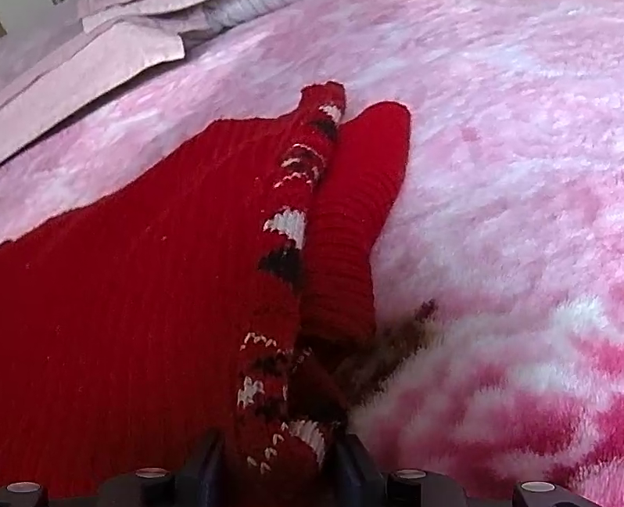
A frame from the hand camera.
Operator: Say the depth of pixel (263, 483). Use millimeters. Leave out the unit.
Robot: 116
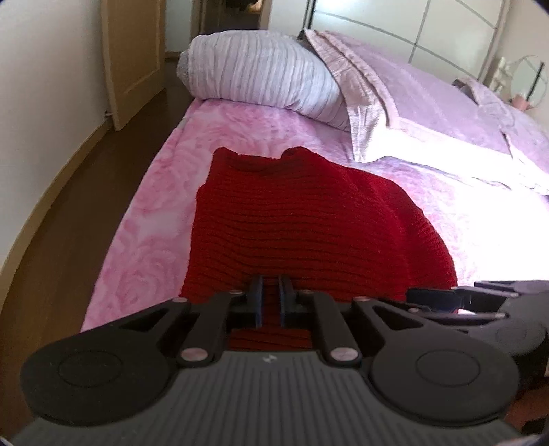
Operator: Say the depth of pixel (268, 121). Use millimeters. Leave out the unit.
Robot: 479
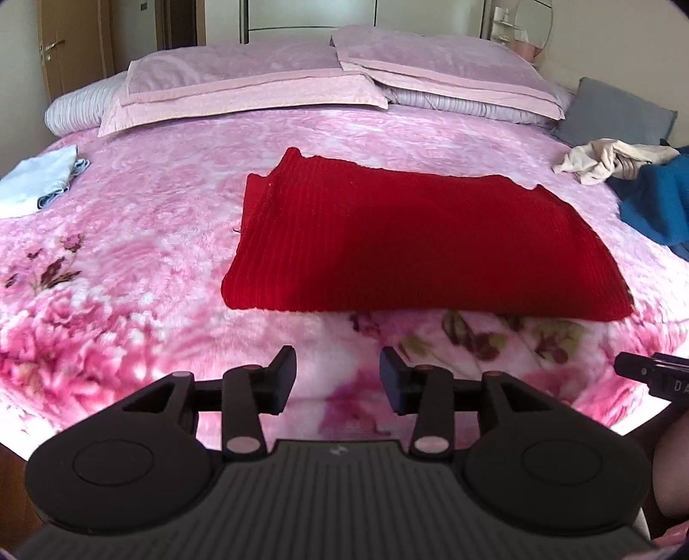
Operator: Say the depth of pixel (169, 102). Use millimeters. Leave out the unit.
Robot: 614
